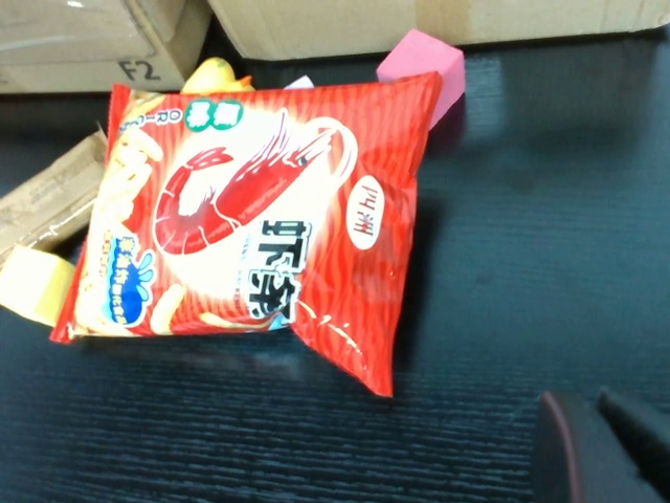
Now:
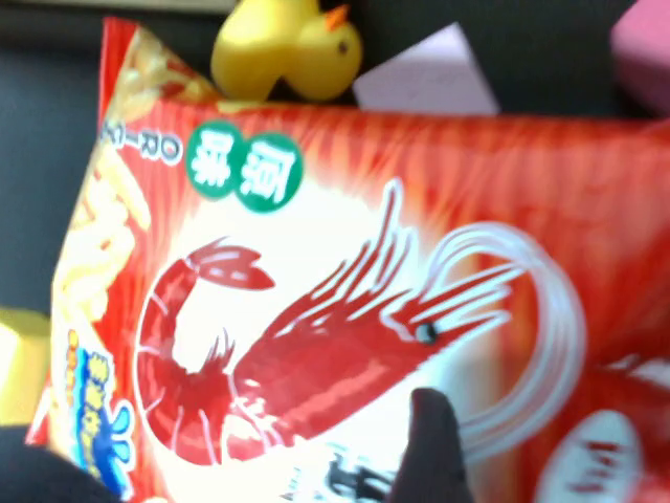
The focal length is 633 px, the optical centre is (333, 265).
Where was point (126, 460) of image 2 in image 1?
[149, 279]
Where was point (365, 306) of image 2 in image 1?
[276, 158]
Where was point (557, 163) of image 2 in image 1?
[345, 96]
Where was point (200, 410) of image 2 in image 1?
[198, 226]
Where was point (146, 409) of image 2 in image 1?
[163, 246]
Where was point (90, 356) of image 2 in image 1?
[121, 240]
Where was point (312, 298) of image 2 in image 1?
[252, 161]
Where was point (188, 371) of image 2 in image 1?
[190, 214]
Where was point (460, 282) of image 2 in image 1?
[312, 140]
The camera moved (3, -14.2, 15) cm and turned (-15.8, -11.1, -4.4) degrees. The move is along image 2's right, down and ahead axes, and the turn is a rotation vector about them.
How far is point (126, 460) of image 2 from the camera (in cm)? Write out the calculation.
Same point in image 1: (149, 279)
Lens distortion: small
Without the rotation = (149, 279) rotated by (15.8, 11.1, 4.4) degrees = (279, 94)
Parallax in y = 94 − 460 = -366 px
Pixels from centre = 94 − 265 = -171 px
Depth = (focal length × move down − pixels from centre × move ahead) / parallax = (633 × (-14.2) − (-171) × 15) / (-366) = (-8988.6 − (-2565)) / (-366) = -6423.6 / (-366) = 17.6 cm
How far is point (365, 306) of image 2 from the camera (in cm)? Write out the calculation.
Same point in image 1: (276, 158)
Lens distortion: small
Without the rotation = (276, 158) rotated by (15.8, 11.1, 4.4) degrees = (417, -36)
Parallax in y = -36 − 306 = -342 px
Pixels from centre = -36 − 265 = -301 px
Depth = (focal length × move down − pixels from centre × move ahead) / parallax = (633 × (-14.2) − (-301) × 15) / (-342) = (-8988.6 − (-4515)) / (-342) = -4473.6 / (-342) = 13.1 cm
